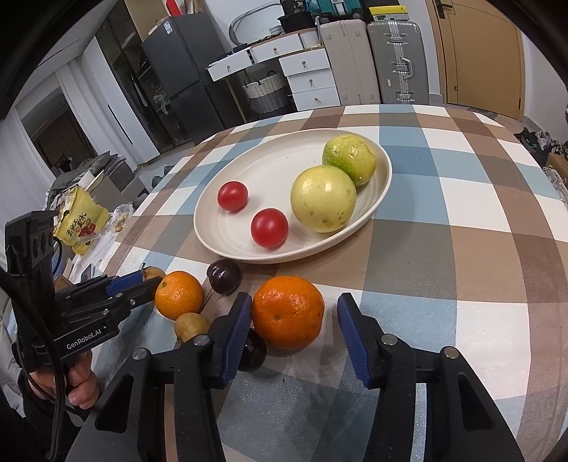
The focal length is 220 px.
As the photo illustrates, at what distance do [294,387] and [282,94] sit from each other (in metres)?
2.479

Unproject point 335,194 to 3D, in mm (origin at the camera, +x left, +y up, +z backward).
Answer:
(-32, 41, -169)

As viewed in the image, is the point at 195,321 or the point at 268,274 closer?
the point at 195,321

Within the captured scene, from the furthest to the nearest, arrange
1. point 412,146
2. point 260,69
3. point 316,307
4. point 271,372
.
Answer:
point 260,69
point 412,146
point 271,372
point 316,307

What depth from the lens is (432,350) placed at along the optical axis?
11.7cm

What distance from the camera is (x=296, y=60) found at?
1467mm

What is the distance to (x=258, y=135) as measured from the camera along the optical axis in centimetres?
44.9

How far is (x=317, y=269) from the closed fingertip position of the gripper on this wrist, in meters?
0.066

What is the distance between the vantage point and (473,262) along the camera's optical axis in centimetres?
14.3

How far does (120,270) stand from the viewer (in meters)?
0.314

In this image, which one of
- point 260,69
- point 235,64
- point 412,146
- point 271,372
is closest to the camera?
point 271,372

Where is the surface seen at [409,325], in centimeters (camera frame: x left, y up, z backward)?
(-8.4, -5.8, -13.6)

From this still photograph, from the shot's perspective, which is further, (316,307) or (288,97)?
(288,97)

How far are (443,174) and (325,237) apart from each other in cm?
17.8

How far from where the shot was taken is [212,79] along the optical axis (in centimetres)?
178.8

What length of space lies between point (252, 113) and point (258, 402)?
2751 millimetres

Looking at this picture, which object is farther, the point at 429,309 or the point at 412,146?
the point at 412,146

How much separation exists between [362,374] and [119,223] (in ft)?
3.216

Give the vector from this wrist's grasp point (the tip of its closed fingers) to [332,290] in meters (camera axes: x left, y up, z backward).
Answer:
(-0.030, 0.000, -0.044)

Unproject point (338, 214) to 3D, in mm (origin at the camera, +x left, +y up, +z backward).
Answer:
(-35, 25, -172)

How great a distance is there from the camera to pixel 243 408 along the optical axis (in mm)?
130

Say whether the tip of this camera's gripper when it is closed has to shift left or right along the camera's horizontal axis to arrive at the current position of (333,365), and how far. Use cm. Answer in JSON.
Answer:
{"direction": "right", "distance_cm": 2.6}

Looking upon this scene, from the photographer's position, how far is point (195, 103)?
1.994 m

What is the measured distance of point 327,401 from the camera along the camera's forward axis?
0.119 m

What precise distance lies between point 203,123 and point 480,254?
9.459 feet

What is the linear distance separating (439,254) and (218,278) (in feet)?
0.654

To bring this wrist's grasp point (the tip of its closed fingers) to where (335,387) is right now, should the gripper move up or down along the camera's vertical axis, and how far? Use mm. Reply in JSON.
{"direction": "down", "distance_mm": 60}
